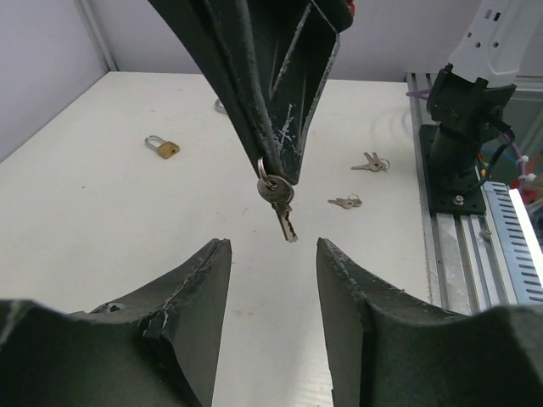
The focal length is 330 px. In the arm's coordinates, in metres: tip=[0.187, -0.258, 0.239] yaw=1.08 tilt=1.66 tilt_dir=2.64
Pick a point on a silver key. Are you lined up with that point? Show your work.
Silver key: pixel (376, 164)
Spot straight below the gripper: (292, 394)
Offset right in the image ~ 0.139 m
Offset up in the image ~ 0.316 m
Image right, in the arm's axes = (cos(yaw), sin(yaw)) = (cos(1.08), sin(1.08)) = (0.471, 0.882)
Image up, in the arm's axes = (-sin(yaw), cos(yaw)) = (-0.882, 0.471)
Move = offset right * image right + offset up * image up = 0.139 * (0.471, 0.882) + 0.316 * (-0.882, 0.471) = (-0.213, 0.271) m
Goal = tip + move = (0.187, -0.258) + (-0.213, 0.271) = (-0.026, 0.013) m
Length of the move = sqrt((-0.213)**2 + 0.271**2) = 0.345 m
Lined up (within 0.02 m)? 0.345 >= 0.02, so no
